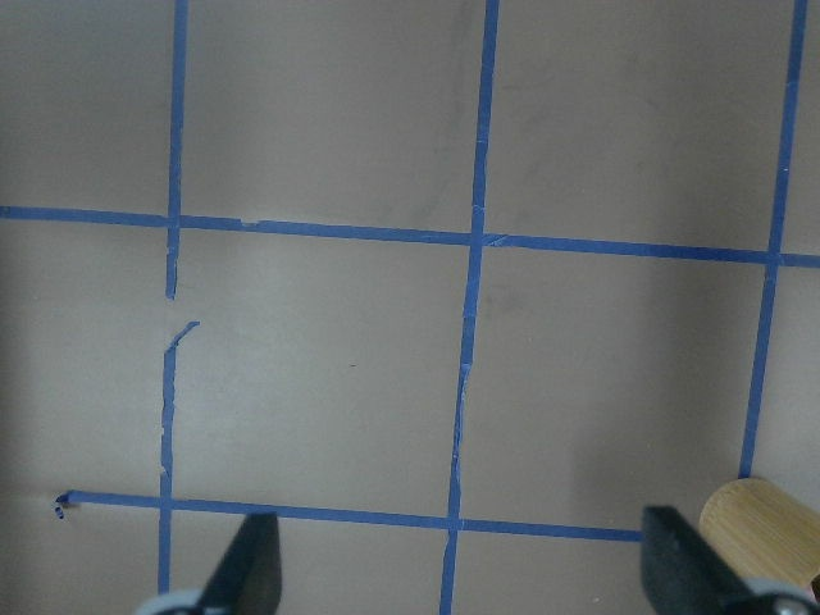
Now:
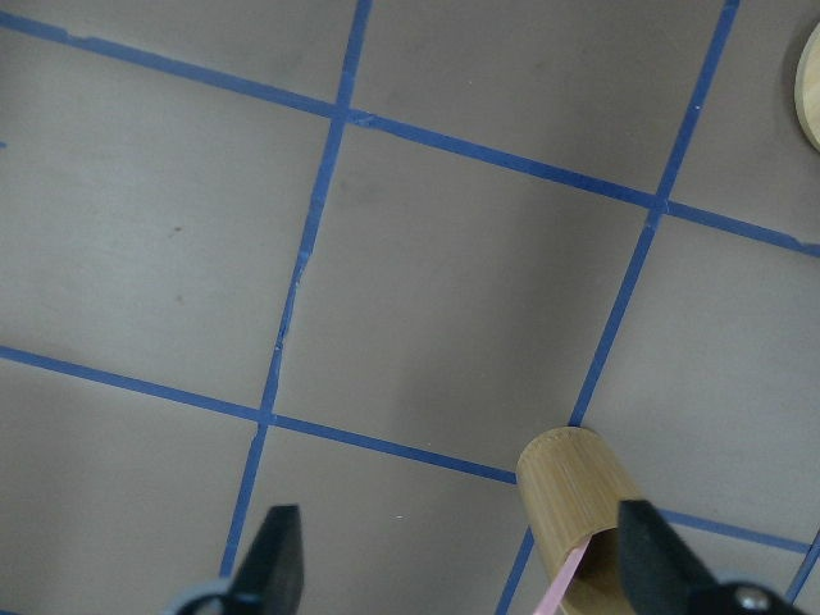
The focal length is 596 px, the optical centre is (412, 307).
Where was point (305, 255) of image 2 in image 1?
[466, 366]
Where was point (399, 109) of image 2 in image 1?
[526, 226]
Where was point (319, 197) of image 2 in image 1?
[470, 314]
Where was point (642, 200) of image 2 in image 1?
[757, 258]
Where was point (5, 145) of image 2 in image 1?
[199, 323]
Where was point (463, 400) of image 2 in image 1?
[634, 472]
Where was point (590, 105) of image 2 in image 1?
[691, 188]
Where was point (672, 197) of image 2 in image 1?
[783, 250]
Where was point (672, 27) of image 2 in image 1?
[746, 110]
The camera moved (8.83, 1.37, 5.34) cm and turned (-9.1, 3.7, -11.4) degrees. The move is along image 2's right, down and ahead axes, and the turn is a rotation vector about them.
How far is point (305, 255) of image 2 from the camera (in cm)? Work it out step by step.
In image 1: (466, 366)
Lens distortion: small
With the camera's turn undone = (466, 366) rotated by (9.1, -3.7, 11.4) degrees = (424, 277)
Disparity in x = 424 − 305 = 119 px
Pixels from centre = 424 − 412 = 12 px
Depth = (focal length × move right − pixels from centre × move ahead) / disparity = (596 × 8.83 − 12 × 5.34) / 119 = (5262.68 − 64.08) / 119 = 5198.6 / 119 = 43.7 cm
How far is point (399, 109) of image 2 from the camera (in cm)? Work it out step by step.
In image 1: (526, 226)
Lens distortion: small
With the camera's turn undone = (526, 226) rotated by (9.1, -3.7, 11.4) degrees = (513, 150)
Disparity in x = 513 − 399 = 114 px
Pixels from centre = 513 − 412 = 101 px
Depth = (focal length × move right − pixels from centre × move ahead) / disparity = (596 × 8.83 − 101 × 5.34) / 114 = (5262.68 − 539.34) / 114 = 4723.34 / 114 = 41.4 cm
